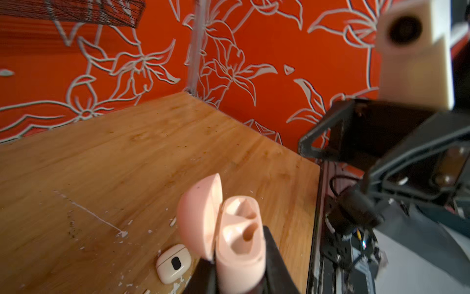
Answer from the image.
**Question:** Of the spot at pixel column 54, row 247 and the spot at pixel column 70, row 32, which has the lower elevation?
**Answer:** The spot at pixel column 54, row 247.

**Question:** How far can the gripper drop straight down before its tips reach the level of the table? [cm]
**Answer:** 26.3 cm.

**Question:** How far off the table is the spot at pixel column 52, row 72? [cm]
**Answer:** 13.0 cm.

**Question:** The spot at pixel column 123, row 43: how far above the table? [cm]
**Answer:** 19.6 cm.

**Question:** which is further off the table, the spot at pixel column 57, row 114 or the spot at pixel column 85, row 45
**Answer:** The spot at pixel column 85, row 45.

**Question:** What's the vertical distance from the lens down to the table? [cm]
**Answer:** 35.7 cm.

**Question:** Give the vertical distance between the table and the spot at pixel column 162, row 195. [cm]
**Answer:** 0.0 cm.

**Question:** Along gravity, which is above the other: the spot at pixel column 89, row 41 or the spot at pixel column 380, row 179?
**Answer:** The spot at pixel column 380, row 179.

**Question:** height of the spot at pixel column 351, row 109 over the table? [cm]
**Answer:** 31.4 cm.

